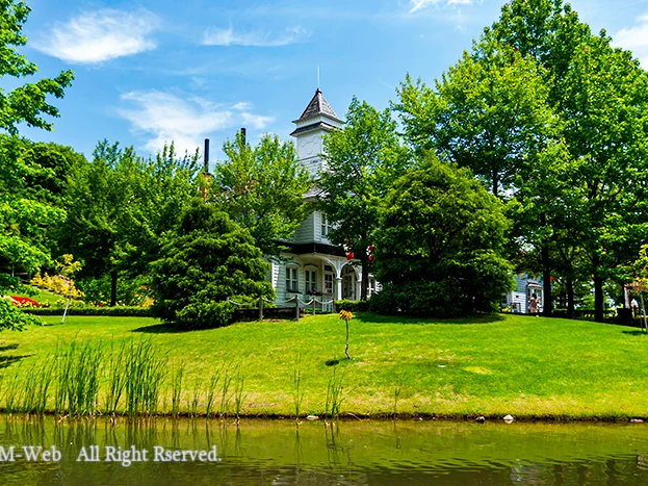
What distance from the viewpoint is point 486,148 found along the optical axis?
27984mm

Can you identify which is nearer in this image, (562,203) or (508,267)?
(508,267)

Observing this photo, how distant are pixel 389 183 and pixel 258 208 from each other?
7.69 meters

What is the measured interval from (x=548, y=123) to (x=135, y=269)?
75.5 feet

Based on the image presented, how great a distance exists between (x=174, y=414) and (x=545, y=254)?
2249cm

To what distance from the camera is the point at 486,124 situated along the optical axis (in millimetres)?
27527

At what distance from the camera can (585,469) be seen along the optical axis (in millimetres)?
7874

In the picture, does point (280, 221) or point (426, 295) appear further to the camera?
point (280, 221)

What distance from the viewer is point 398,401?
1319 cm

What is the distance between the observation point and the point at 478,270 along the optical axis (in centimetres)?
2210

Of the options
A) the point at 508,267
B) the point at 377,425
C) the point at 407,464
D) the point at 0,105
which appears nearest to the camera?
the point at 407,464

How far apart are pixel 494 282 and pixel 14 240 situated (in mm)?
17315

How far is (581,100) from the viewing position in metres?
28.0

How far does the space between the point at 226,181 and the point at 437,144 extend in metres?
12.4

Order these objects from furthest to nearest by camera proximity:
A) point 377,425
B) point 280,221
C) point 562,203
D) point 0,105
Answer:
point 280,221, point 562,203, point 0,105, point 377,425

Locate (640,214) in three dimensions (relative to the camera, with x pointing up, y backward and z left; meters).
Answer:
(1.31, -26.21, -14.74)

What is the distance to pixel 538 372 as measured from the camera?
14.8m

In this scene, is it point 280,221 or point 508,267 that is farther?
point 280,221

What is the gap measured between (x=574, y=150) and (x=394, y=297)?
13012mm

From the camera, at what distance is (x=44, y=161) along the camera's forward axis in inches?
2091

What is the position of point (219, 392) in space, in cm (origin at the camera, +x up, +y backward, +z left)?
(-379, -1393, 264)

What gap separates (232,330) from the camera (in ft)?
67.5

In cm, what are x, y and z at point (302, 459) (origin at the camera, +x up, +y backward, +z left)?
(-333, -849, 34)
